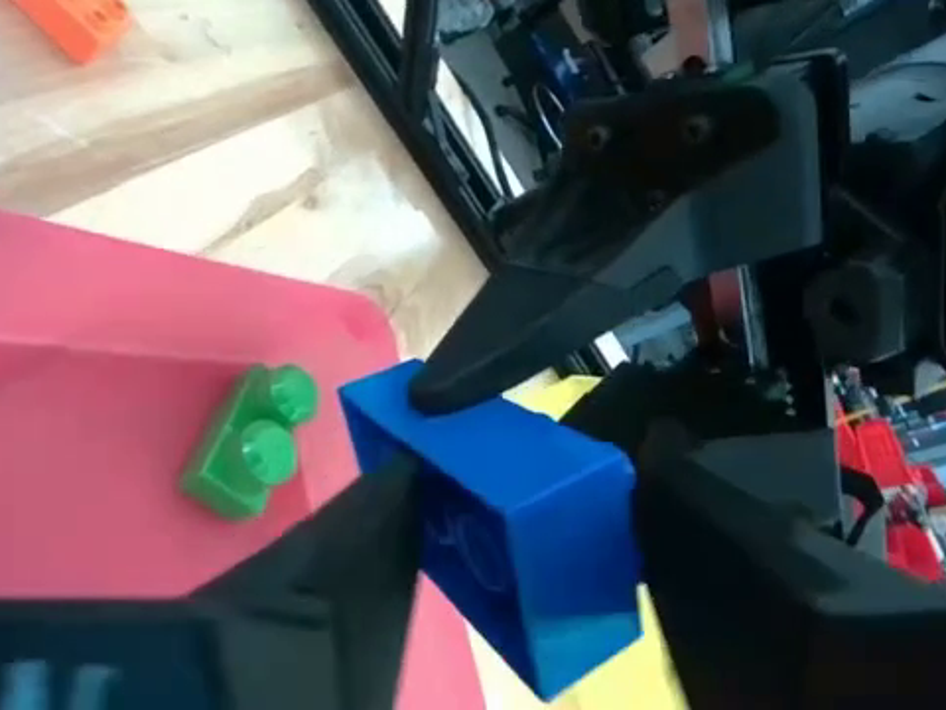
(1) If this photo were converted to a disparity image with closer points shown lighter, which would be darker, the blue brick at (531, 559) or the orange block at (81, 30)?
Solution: The orange block
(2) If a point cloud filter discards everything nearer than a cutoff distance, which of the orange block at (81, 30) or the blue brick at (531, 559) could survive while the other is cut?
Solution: The orange block
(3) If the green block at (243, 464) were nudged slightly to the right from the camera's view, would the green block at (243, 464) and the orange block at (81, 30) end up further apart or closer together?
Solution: Further apart
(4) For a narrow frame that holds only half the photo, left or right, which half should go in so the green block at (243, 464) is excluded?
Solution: Right
